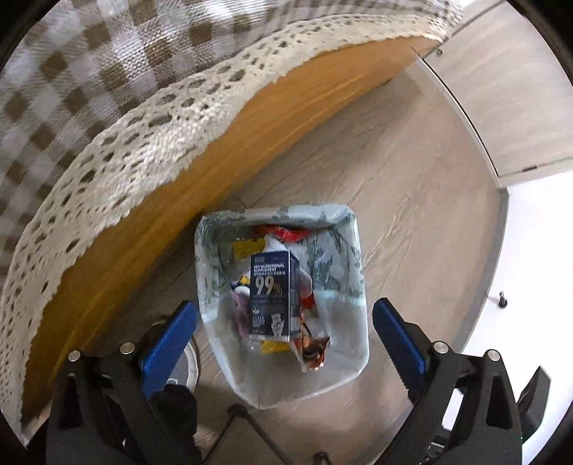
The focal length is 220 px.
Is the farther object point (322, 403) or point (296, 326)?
point (322, 403)

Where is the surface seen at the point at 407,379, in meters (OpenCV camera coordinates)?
(0.050, 0.057, 0.066)

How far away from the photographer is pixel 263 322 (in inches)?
11.45

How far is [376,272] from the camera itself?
0.516m

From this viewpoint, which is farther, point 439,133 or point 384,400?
point 439,133

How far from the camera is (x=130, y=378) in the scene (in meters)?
0.047

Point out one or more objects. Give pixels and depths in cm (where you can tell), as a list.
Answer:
- dark blue box (274, 297): 29.9 cm
- doorstop (503, 299)
- rectangular trash bin (353, 322): 29.8 cm

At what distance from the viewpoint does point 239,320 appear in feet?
1.095

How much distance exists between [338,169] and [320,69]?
39.1 cm

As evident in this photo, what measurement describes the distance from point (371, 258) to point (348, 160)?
9.96 inches

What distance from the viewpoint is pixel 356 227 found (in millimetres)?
281

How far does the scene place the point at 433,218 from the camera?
59.2 centimetres

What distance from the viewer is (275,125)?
194mm

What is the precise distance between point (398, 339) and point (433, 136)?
893 mm

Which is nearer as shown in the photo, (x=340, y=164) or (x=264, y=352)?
(x=264, y=352)

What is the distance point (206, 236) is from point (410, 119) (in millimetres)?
782

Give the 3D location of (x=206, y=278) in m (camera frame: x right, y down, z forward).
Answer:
(-0.089, 0.044, 0.243)

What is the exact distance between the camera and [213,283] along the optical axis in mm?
277
